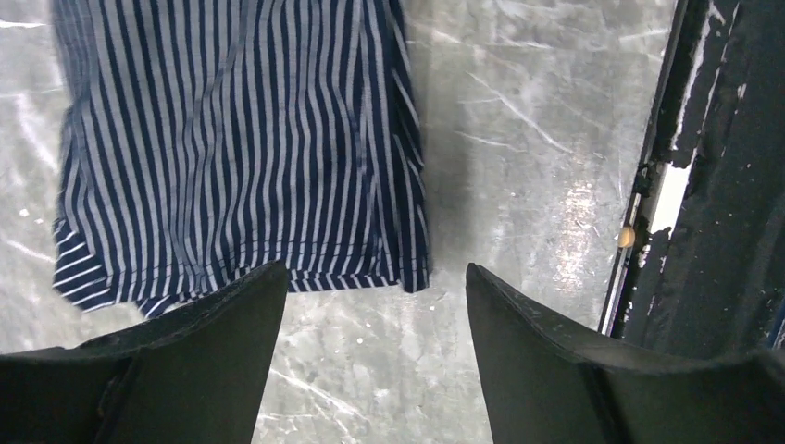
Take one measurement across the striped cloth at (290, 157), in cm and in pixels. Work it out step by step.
Real size ~ 18.3 cm
Endpoints: (61, 158), (421, 157)
Apparent size = sqrt((421 - 61)**2 + (158 - 157)**2) = 360 px
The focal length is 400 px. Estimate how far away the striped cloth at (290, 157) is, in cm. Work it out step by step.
Distance from the camera = focal length * real size / apparent size = 400 * 18.3 / 360 = 20.3 cm
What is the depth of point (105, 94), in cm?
18.8
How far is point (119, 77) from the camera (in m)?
0.18
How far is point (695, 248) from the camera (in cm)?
17.4
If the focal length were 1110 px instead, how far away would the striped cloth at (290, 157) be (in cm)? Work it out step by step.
Distance from the camera = focal length * real size / apparent size = 1110 * 18.3 / 360 = 56.4 cm
